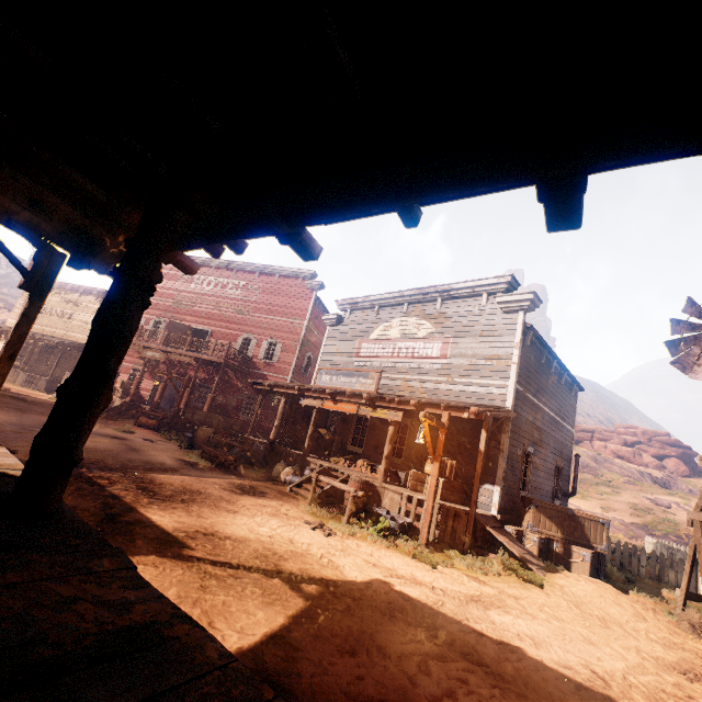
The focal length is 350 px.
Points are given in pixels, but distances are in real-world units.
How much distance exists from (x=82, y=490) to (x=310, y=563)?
14.4 ft

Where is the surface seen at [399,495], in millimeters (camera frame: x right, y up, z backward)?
(1467, -4334, -10547)

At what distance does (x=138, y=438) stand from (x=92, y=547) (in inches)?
574

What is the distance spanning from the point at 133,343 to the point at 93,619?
83.1 ft

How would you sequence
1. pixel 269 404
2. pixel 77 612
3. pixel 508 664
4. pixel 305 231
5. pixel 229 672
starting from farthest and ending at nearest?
pixel 269 404 → pixel 508 664 → pixel 305 231 → pixel 77 612 → pixel 229 672

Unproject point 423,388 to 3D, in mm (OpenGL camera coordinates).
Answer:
(2815, -1461, -13547)

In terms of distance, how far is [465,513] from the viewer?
906cm

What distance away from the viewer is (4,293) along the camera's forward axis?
6500 centimetres

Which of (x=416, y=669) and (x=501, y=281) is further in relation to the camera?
(x=501, y=281)

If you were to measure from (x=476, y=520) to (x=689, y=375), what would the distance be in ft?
22.4

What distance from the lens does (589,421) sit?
66.4 metres

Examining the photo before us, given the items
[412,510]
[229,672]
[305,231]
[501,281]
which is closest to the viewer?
[229,672]

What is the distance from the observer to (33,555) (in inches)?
75.7

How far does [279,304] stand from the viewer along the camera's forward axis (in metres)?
25.3

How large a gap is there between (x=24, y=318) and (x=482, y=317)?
12.4m

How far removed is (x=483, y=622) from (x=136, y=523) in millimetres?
5453

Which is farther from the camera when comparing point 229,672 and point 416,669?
point 416,669

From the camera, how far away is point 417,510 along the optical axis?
10.0m

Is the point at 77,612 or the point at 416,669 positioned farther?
the point at 416,669

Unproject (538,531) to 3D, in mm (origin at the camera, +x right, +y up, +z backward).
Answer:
(5257, -5072, -9867)

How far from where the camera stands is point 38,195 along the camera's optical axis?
3830 millimetres

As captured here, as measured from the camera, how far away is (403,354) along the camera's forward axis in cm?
1484

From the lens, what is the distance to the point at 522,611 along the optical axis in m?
6.03
